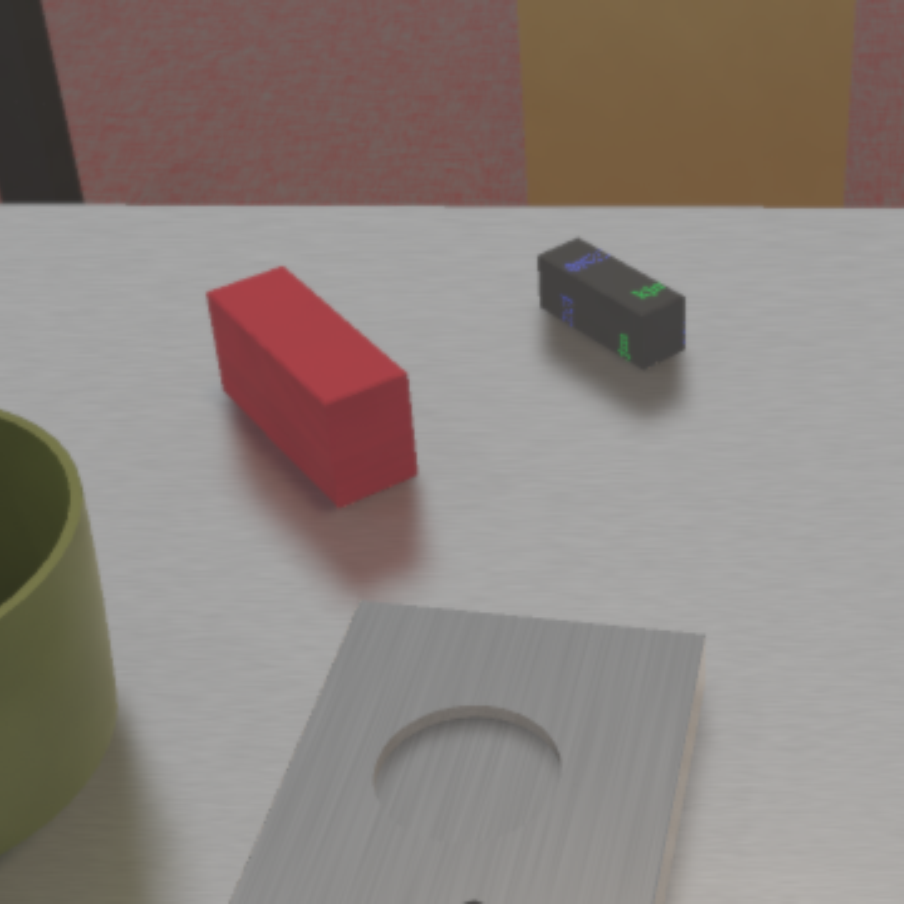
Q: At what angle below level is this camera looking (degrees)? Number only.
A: 36
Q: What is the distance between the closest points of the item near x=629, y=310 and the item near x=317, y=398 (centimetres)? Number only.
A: 9.1
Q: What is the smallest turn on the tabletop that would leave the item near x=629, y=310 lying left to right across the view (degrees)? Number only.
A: 53
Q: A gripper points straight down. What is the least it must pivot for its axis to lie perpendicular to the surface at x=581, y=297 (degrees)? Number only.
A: 89
